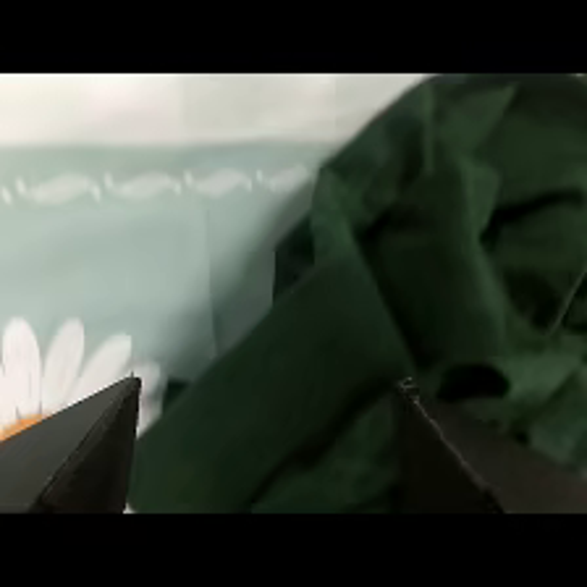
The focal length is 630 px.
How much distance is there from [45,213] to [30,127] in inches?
1.34

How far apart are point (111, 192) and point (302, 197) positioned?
0.092 meters

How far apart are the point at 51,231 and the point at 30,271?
18 mm

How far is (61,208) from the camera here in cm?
25.3

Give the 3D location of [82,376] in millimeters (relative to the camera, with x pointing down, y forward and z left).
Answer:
(30, 261, 79)

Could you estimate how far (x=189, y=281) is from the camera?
11.03 inches

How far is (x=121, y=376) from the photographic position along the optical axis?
268 mm

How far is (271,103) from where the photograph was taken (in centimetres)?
29.3

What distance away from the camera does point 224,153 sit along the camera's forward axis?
0.932ft

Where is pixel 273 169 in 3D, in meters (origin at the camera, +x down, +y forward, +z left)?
(-0.063, 0.296, 0.000)

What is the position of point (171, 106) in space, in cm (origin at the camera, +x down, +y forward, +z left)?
(-8.5, 27.2, 4.4)

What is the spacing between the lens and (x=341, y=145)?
312 millimetres

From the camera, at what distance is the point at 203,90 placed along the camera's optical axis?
0.278m

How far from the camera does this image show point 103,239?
0.859ft

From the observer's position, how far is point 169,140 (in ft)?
0.893

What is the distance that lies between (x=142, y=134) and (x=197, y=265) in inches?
2.39

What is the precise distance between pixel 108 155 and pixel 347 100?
123mm

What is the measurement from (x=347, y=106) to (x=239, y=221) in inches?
3.25
